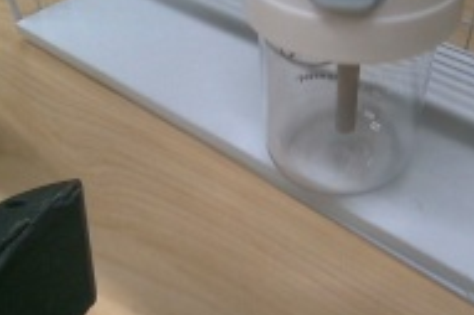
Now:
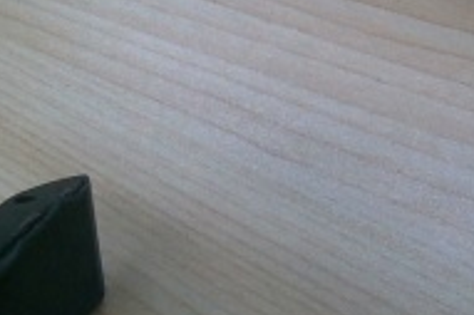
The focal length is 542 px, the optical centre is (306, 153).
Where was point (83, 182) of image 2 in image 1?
on the gripper
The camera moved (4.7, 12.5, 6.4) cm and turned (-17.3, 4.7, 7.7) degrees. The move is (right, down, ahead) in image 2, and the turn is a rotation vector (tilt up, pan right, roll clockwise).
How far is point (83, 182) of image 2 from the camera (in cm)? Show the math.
Match in image 1: it moves with the camera, so can't triangulate
Estimated depth ≈ 7.8 cm
